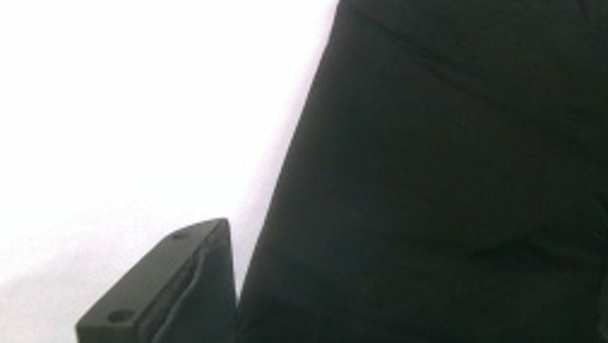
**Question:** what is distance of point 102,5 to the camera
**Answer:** Around 19.5 cm.

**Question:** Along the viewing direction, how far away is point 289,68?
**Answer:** It's roughly 19.0 cm from the lens.

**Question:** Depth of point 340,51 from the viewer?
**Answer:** Around 19.5 cm.

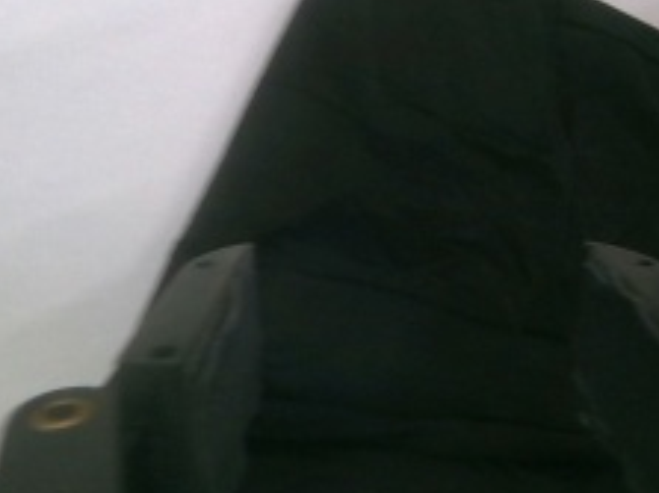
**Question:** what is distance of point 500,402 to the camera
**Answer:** Around 18.6 cm.

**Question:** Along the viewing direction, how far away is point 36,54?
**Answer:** It's roughly 20.1 cm from the lens.

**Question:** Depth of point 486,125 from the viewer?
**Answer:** Around 23.4 cm.

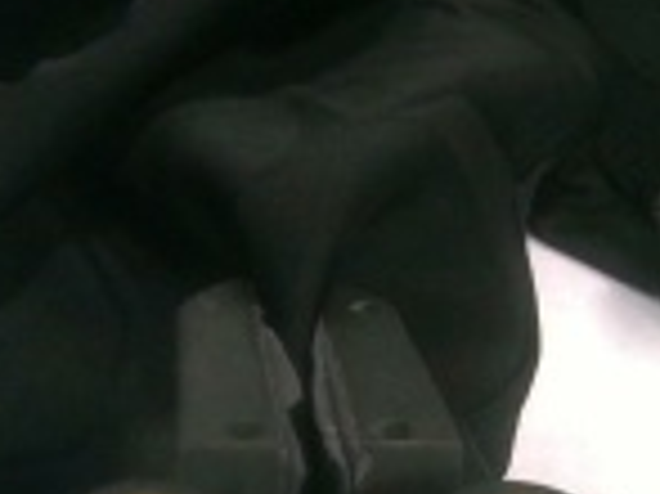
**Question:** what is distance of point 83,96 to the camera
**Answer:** Around 15.9 cm.

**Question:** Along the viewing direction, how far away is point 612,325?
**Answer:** It's roughly 20.7 cm from the lens.

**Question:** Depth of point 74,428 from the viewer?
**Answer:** Around 13.3 cm.

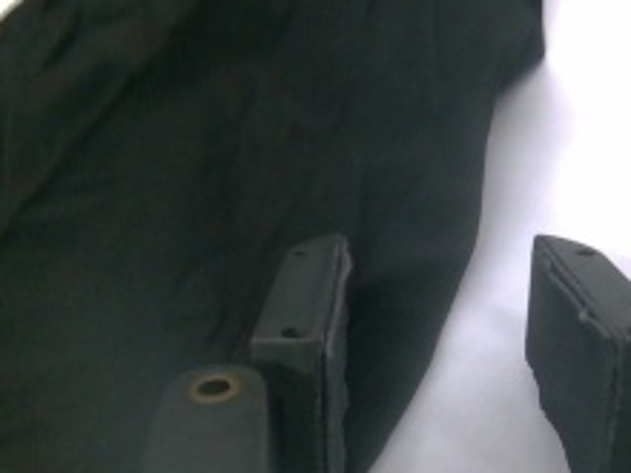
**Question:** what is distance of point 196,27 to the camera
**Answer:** Around 19.2 cm.

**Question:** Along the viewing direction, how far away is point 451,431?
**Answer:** It's roughly 11.7 cm from the lens.

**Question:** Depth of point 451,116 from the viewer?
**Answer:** Around 15.2 cm.

